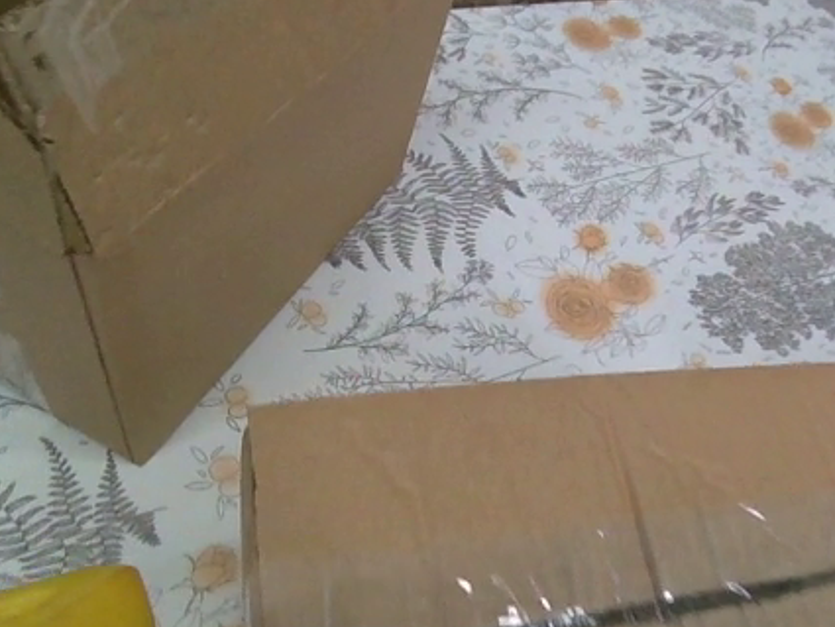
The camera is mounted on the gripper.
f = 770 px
(1) From the gripper's perspective, how far above or below its aim is the box at pixel [144, 38]? In m, please.
Solution: Just 0.051 metres up.
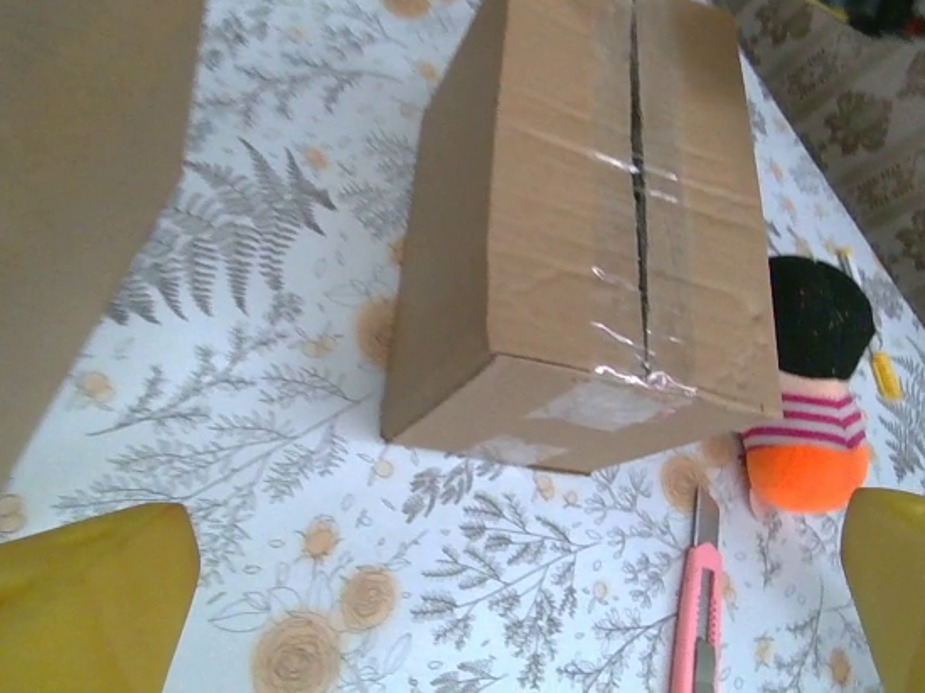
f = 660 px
(2) From the gripper's perspective, how far above or below its aim is the pink utility knife? In m, please.
Solution: Just 0.294 metres down.
